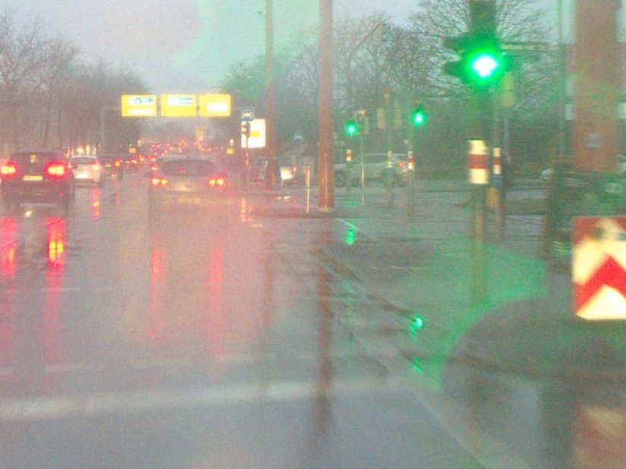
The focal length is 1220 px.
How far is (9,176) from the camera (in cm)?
3111

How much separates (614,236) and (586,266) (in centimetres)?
31

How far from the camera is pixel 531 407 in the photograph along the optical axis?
9645mm

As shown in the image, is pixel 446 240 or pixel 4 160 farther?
pixel 4 160

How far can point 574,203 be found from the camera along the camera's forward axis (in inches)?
384

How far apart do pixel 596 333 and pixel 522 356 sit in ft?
7.72

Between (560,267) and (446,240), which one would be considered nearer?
(446,240)

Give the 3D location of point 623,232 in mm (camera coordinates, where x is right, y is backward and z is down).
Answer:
(2375, -9621, -24)

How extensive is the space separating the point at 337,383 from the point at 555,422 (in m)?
2.03

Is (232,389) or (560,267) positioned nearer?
(232,389)

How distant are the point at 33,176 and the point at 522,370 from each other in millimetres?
23521

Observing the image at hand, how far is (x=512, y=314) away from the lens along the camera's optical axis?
968 cm

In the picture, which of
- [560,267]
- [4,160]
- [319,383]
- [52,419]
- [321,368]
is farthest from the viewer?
[4,160]

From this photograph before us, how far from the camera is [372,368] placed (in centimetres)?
944

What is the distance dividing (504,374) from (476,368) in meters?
0.22

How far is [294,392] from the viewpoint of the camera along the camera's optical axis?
8.17 metres

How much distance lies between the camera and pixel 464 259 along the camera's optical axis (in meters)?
9.79

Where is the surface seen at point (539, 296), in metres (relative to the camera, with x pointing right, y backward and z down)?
(1.75, -9.71, 0.45)

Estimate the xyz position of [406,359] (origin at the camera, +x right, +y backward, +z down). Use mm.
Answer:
(714, -9633, 917)

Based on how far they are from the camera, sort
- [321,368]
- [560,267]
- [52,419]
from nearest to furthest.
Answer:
[52,419]
[321,368]
[560,267]

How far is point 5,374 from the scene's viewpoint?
861cm

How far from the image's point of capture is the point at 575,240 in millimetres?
9706

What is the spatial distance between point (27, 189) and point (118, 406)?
80.6 ft
